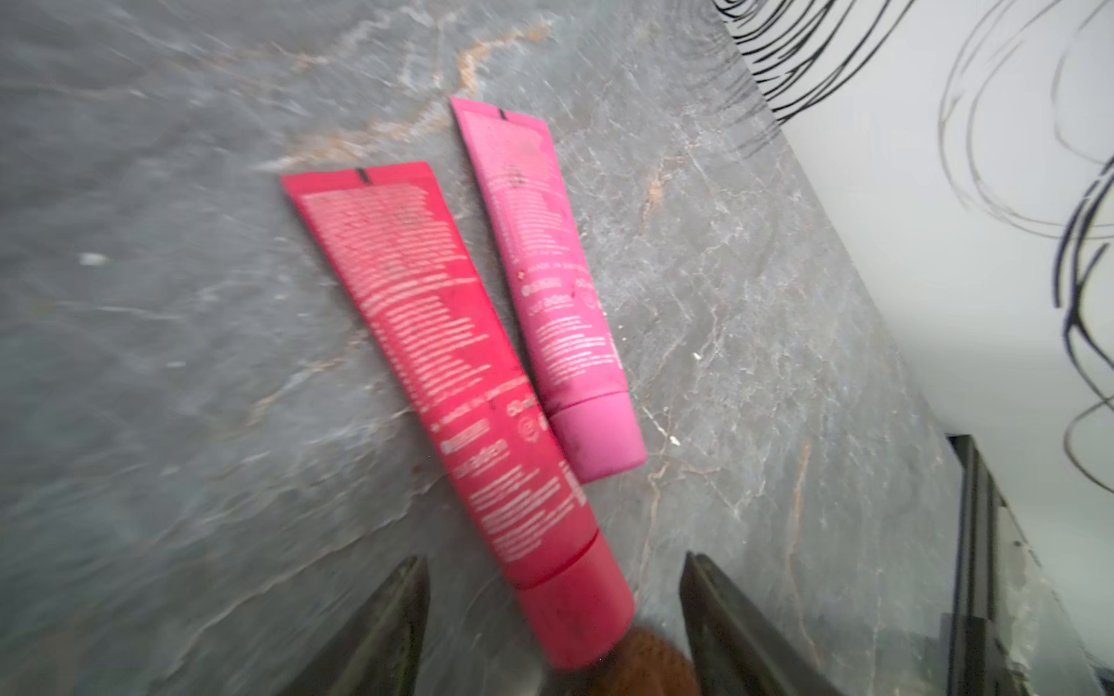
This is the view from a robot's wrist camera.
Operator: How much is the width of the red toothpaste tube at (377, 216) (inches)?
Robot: 1.2
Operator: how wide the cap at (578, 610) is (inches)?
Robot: 1.1
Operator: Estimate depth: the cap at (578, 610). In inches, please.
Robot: 3.9
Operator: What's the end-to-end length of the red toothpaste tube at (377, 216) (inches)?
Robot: 5.8
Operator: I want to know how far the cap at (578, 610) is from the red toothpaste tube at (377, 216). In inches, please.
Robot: 4.6
